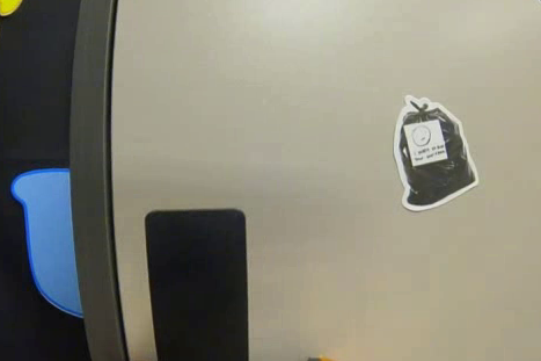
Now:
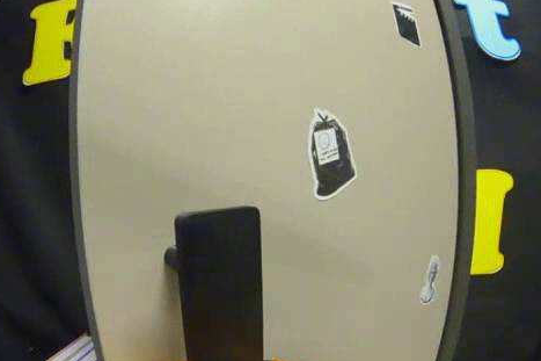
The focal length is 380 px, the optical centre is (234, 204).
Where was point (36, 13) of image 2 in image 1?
out of view
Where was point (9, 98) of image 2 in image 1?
out of view
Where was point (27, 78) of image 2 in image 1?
out of view
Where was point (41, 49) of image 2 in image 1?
out of view
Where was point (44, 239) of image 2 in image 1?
out of view
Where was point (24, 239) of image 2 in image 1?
out of view
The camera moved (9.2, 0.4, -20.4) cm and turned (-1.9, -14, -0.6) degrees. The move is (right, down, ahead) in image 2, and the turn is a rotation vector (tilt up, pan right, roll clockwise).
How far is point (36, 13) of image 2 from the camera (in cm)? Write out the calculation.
In image 1: out of view, so can't triangulate
Depth by eye ≈ 84.1 cm
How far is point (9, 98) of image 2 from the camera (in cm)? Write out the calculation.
In image 1: out of view, so can't triangulate
Depth by eye ≈ 87.7 cm
